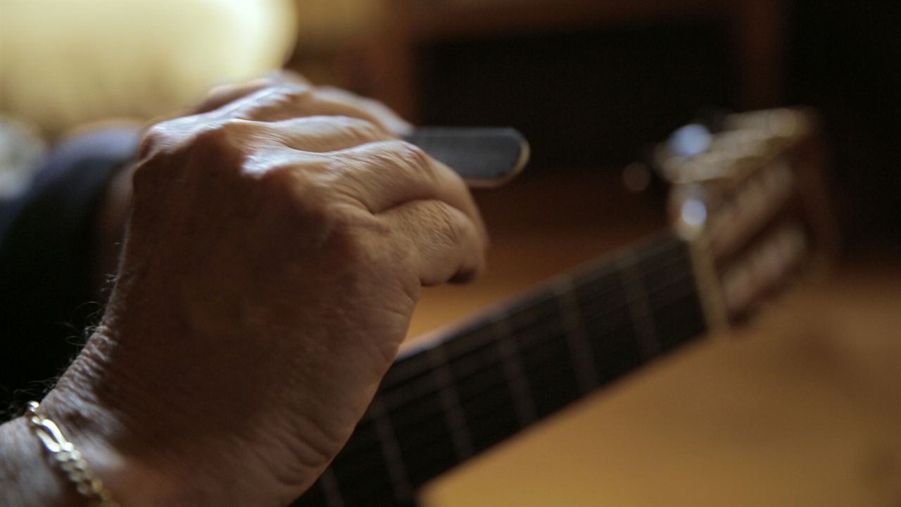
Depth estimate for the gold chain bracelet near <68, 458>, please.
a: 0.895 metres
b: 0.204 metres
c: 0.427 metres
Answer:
c: 0.427 metres
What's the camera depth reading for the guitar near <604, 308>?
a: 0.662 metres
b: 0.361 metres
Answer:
a: 0.662 metres
